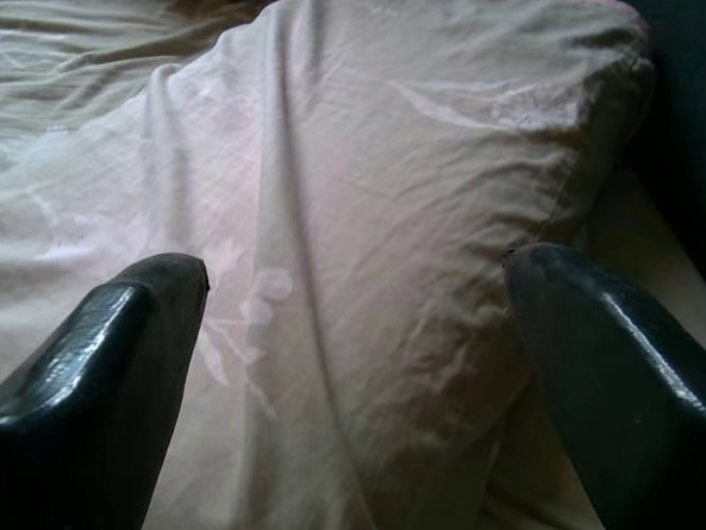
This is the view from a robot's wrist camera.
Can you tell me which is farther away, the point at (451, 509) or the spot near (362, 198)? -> The spot near (362, 198) lies farther out.
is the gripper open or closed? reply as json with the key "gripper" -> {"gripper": "open"}
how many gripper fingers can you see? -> two
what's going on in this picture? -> two dark, shiny gripper fingers are held over pale, wrinkled fabric with a faint floral pattern.
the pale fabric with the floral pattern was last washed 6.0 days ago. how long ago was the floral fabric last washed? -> 6.0 days ago
